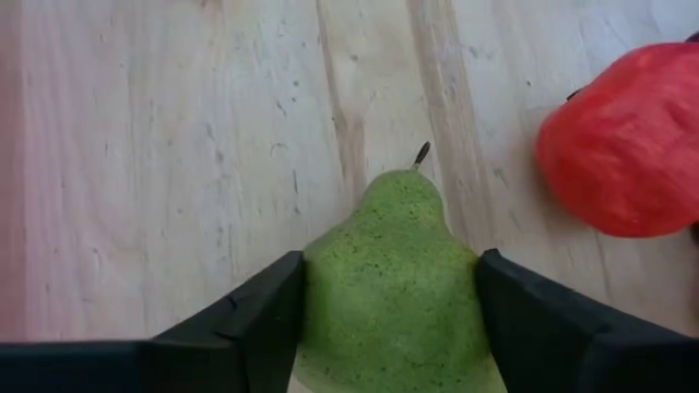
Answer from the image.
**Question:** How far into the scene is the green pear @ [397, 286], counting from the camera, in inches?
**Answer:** 3.5in

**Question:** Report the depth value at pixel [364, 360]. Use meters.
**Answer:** 0.089m

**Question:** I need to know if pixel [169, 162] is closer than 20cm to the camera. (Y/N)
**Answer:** Y

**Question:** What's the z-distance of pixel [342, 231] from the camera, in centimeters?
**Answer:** 10.2cm

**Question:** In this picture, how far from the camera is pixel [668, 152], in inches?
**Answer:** 4.1in

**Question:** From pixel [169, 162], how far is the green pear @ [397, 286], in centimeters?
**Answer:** 9.8cm

